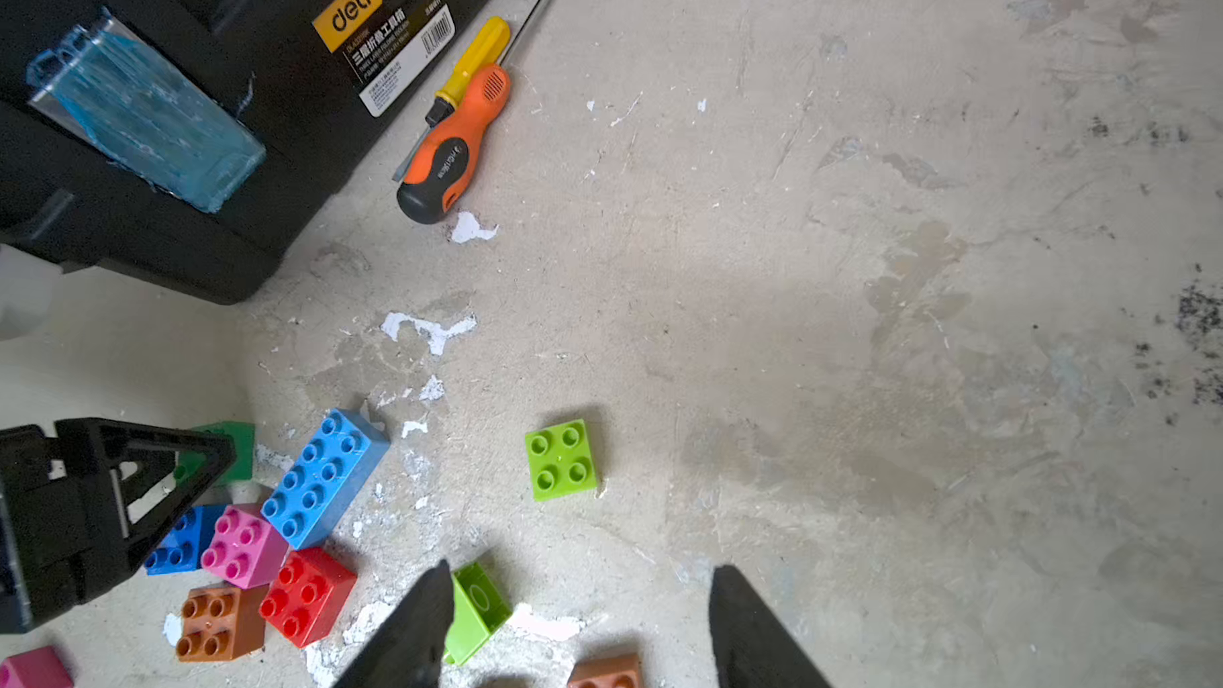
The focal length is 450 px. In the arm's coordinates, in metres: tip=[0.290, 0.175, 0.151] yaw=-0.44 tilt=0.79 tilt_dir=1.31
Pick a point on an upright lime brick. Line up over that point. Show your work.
Upright lime brick: pixel (560, 458)
Going straight down, the gripper lands at: (627, 536)
Gap right in the image ≈ -0.031 m
Gap up in the image ≈ 0.034 m
Image right, in the arm's axes = (cos(yaw), sin(yaw)) = (cos(-0.44), sin(-0.44)) = (0.905, -0.426)
Image up, in the arm's axes = (-sin(yaw), cos(yaw)) = (0.426, 0.905)
Move = gap right * image right + gap up * image up = -0.031 * (0.905, -0.426) + 0.034 * (0.426, 0.905) = (-0.014, 0.044) m
Target = tip + move = (0.290, 0.175) + (-0.014, 0.044) = (0.276, 0.219) m
Length of the move = sqrt((-0.014)^2 + 0.044^2) = 0.046 m
Already lined up (within 0.02 m)? 0.046 >= 0.02, so no
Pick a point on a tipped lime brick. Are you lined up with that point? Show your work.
Tipped lime brick: pixel (478, 611)
Going straight down, the gripper lands at: (627, 536)
Gap right in the image ≈ -0.065 m
Gap up in the image ≈ -0.028 m
Image right, in the arm's axes = (cos(yaw), sin(yaw)) = (cos(-0.44), sin(-0.44)) = (0.905, -0.426)
Image up, in the arm's axes = (-sin(yaw), cos(yaw)) = (0.426, 0.905)
Move = gap right * image right + gap up * image up = -0.065 * (0.905, -0.426) + (-0.028) * (0.426, 0.905) = (-0.071, 0.002) m
Target = tip + move = (0.290, 0.175) + (-0.071, 0.002) = (0.219, 0.177) m
Length of the move = sqrt((-0.071)^2 + 0.002^2) = 0.071 m
Lined up (within 0.02 m)? 0.071 >= 0.02, so no
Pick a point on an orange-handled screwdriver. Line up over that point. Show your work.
Orange-handled screwdriver: pixel (453, 143)
Going straight down, the gripper lands at: (627, 536)
Gap right in the image ≈ -0.096 m
Gap up in the image ≈ 0.204 m
Image right, in the arm's axes = (cos(yaw), sin(yaw)) = (cos(-0.44), sin(-0.44)) = (0.905, -0.426)
Image up, in the arm's axes = (-sin(yaw), cos(yaw)) = (0.426, 0.905)
Move = gap right * image right + gap up * image up = -0.096 * (0.905, -0.426) + 0.204 * (0.426, 0.905) = (0.000, 0.226) m
Target = tip + move = (0.290, 0.175) + (0.000, 0.226) = (0.290, 0.401) m
Length of the move = sqrt(0.000^2 + 0.226^2) = 0.226 m
Already lined up (within 0.02 m)? 0.226 >= 0.02, so no
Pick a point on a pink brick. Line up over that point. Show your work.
Pink brick: pixel (241, 545)
Going straight down, the gripper lands at: (627, 536)
Gap right in the image ≈ -0.202 m
Gap up in the image ≈ -0.007 m
Image right, in the arm's axes = (cos(yaw), sin(yaw)) = (cos(-0.44), sin(-0.44)) = (0.905, -0.426)
Image up, in the arm's axes = (-sin(yaw), cos(yaw)) = (0.426, 0.905)
Move = gap right * image right + gap up * image up = -0.202 * (0.905, -0.426) + (-0.007) * (0.426, 0.905) = (-0.186, 0.080) m
Target = tip + move = (0.290, 0.175) + (-0.186, 0.080) = (0.104, 0.255) m
Length of the move = sqrt((-0.186)^2 + 0.080^2) = 0.202 m
Already lined up (within 0.02 m)? 0.202 >= 0.02, so no
